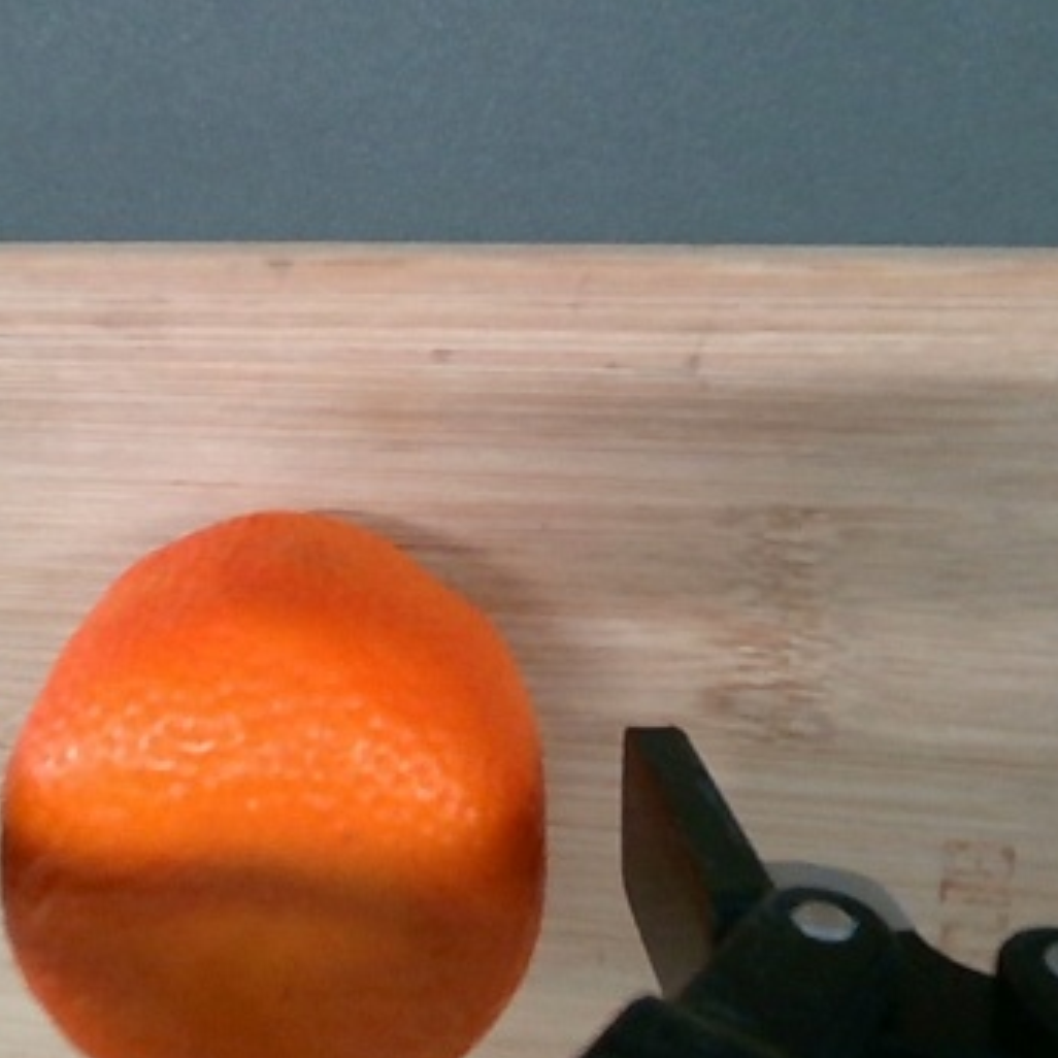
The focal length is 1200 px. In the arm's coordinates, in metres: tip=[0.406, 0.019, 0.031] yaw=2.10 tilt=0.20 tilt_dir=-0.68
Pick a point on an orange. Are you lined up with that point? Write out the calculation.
Orange: at (270, 805)
Going straight down, the gripper lands at: (277, 809)
Gap right in the image ≈ 0.009 m
Gap up in the image ≈ 0.021 m
Image right, in the arm's axes = (cos(yaw), sin(yaw)) = (cos(2.10), sin(2.10)) = (-0.505, 0.863)
Image up, in the arm's axes = (-sin(yaw), cos(yaw)) = (-0.863, -0.505)
Move = gap right * image right + gap up * image up = 0.009 * (-0.505, 0.863) + 0.021 * (-0.863, -0.505) = (-0.023, -0.003) m
Target = tip + move = (0.406, 0.019) + (-0.023, -0.003) = (0.383, 0.016) m
Length of the move = sqrt((-0.023)^2 + (-0.003)^2) = 0.023 m
Lined up (within 0.02 m)? 0.023 >= 0.02, so no
